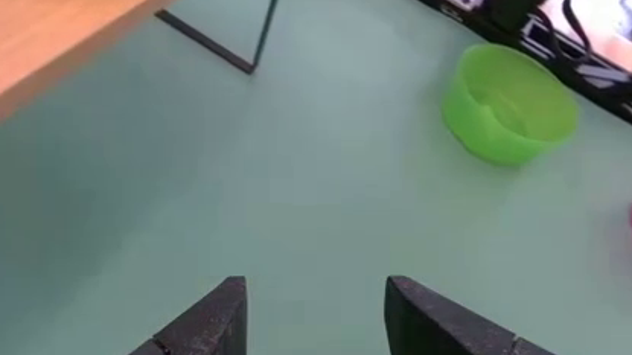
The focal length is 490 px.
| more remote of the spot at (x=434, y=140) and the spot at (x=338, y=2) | the spot at (x=338, y=2) |
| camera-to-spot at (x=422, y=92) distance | 499 mm |
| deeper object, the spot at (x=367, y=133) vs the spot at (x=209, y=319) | the spot at (x=367, y=133) |
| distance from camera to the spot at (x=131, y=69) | 397 mm |
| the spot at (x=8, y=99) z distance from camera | 181 mm |
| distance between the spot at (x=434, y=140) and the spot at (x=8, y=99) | 360 mm |
